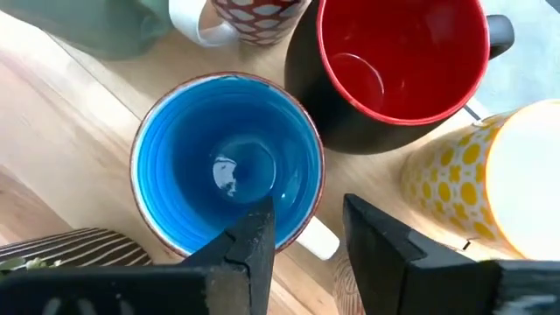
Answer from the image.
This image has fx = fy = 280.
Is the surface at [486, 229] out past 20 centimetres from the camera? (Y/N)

N

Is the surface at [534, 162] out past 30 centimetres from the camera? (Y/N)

N

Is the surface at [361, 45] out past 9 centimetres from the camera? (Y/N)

Y

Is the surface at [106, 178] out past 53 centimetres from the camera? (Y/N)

N

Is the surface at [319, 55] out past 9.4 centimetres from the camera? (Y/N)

Y

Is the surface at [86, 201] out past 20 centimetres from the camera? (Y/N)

Y

